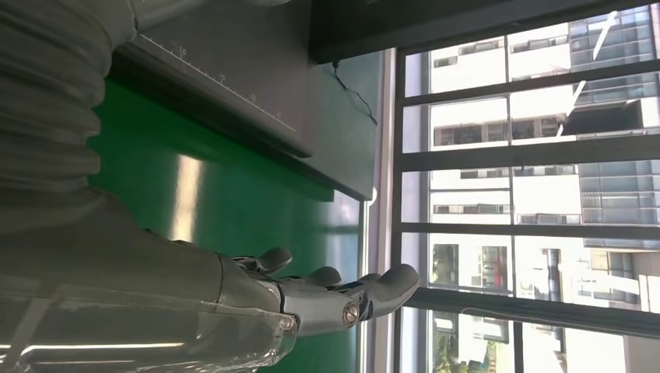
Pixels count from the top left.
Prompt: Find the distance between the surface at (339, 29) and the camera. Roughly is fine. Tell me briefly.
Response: Roughly 11 in.

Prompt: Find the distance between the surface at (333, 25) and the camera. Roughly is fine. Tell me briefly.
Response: Roughly 11 in.

